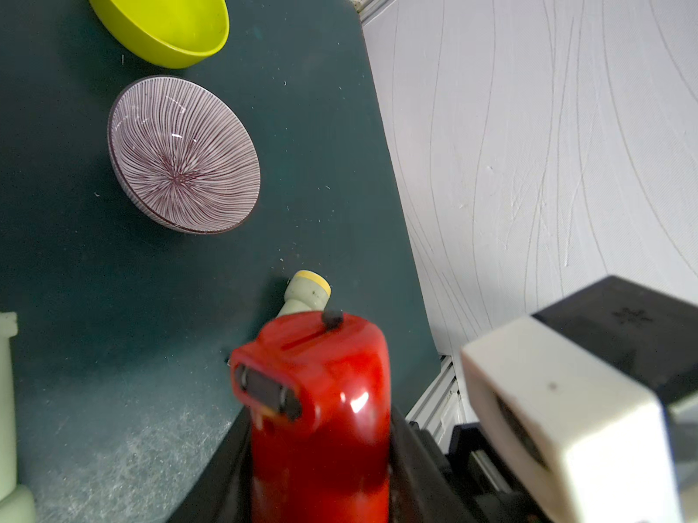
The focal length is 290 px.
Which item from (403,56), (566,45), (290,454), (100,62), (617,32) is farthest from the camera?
(403,56)

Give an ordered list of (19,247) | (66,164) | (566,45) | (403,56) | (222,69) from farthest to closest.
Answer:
(403,56) > (566,45) > (222,69) > (66,164) > (19,247)

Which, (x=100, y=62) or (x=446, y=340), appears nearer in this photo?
(x=100, y=62)

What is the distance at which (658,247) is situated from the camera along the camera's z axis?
1.540ft

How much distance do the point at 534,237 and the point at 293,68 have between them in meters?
0.48

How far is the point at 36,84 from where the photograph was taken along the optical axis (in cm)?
17.4

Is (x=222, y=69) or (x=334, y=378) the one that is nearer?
(x=334, y=378)

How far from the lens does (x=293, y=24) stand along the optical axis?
41.2 cm

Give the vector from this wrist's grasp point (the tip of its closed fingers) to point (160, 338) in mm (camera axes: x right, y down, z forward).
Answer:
(-138, 9, 121)

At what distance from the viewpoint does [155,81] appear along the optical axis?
0.617 feet

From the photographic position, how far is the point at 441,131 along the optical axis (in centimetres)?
60.8

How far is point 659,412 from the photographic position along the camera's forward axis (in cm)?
7.2

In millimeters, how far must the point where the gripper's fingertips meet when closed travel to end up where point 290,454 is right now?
30

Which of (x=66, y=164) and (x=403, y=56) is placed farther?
(x=403, y=56)

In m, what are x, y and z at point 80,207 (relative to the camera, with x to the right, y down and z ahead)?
(-0.190, -0.036, 0.186)

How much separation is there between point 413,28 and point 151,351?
0.70 m

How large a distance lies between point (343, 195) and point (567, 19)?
42.7cm

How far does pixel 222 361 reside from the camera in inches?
10.06

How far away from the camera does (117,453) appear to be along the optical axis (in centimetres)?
18.6

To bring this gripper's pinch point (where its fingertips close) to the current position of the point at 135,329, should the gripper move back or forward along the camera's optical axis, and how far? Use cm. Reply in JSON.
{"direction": "forward", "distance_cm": 10.8}

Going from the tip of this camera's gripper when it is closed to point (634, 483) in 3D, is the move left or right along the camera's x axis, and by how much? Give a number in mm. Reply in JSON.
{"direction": "right", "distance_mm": 68}

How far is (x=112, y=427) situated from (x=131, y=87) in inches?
8.40

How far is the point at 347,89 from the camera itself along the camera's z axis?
506 millimetres

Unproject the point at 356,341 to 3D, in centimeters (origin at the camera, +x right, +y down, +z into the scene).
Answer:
(0.1, 1.9, 7.7)

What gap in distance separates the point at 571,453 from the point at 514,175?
56.9 cm

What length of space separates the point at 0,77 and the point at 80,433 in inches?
8.64

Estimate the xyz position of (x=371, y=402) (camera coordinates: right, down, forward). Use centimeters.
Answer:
(0.5, 3.1, 7.2)
